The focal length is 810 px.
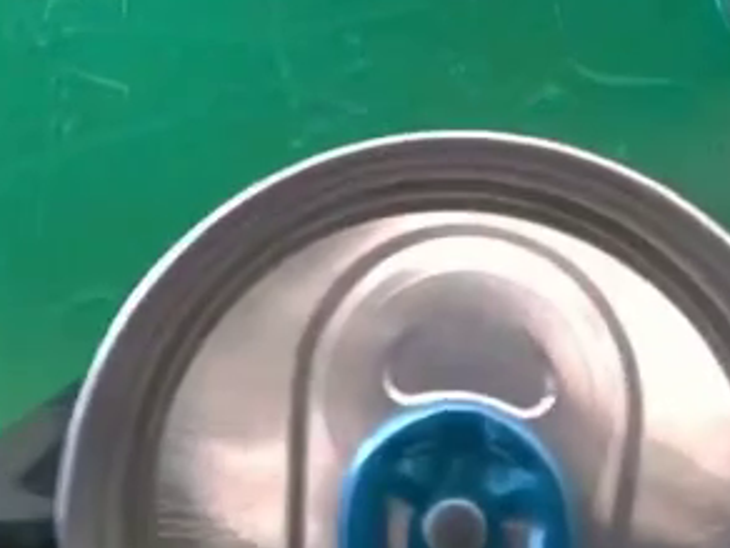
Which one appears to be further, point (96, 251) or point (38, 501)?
point (96, 251)

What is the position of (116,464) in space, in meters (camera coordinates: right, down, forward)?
(-0.020, 0.015, 0.066)

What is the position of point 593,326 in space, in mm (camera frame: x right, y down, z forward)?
(20, 4, 70)

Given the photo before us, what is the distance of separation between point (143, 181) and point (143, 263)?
2.0 cm

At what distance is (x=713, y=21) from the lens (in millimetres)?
185

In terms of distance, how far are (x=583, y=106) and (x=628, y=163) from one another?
17mm

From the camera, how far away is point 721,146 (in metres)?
0.185

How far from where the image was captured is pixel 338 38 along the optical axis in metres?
0.190

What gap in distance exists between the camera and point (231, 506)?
68mm

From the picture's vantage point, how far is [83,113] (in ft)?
0.640

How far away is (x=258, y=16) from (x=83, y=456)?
0.490 feet

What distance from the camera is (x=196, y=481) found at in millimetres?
68

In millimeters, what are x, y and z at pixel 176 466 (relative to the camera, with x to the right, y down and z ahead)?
(-16, 16, 68)

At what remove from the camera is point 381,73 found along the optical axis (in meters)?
0.190

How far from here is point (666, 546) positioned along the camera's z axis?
0.217 ft

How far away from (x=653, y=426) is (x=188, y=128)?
0.149 metres

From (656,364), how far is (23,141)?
0.172 metres

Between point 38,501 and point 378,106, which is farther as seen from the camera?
point 378,106

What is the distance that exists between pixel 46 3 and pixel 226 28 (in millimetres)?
46

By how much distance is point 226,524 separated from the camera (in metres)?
0.068

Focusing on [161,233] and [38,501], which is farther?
[161,233]
